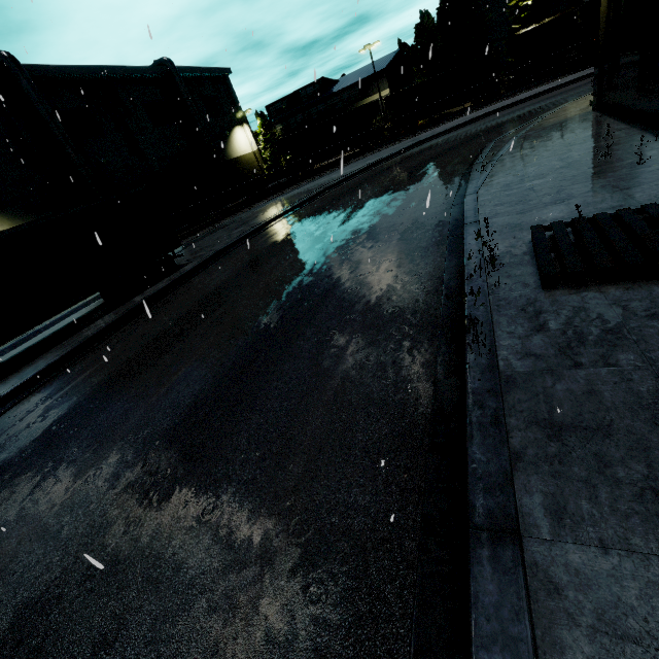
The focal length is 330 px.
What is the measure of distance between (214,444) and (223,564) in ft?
5.67

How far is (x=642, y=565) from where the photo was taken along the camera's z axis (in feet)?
6.45

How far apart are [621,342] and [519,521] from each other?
2.28 m

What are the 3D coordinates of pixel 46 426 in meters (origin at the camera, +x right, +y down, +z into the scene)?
(-5.91, 2.04, 6.89)

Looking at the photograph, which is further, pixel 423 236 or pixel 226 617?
pixel 423 236

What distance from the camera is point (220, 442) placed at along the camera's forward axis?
15.1 feet

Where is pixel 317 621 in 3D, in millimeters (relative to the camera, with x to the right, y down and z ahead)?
(-90, 2218, 2504)

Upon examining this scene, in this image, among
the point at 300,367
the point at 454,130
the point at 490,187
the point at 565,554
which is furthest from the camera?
the point at 454,130

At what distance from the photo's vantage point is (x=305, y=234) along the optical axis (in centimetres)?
1383

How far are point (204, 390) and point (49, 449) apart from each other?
3097 millimetres

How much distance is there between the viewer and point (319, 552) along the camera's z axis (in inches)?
115

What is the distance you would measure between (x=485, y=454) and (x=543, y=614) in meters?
1.09

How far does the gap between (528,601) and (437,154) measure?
858 inches

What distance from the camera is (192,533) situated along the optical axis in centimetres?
353

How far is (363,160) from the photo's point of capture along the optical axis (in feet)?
97.5

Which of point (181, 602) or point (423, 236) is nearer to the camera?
point (181, 602)

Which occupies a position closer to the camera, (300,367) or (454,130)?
(300,367)

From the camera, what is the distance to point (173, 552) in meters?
3.42

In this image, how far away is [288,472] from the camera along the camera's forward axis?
3773 mm

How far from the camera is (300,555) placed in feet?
9.70

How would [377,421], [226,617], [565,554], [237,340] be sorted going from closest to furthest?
[565,554] → [226,617] → [377,421] → [237,340]

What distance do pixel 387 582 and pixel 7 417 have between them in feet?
32.7

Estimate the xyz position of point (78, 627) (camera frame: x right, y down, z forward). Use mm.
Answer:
(-2354, 2799, 3094)
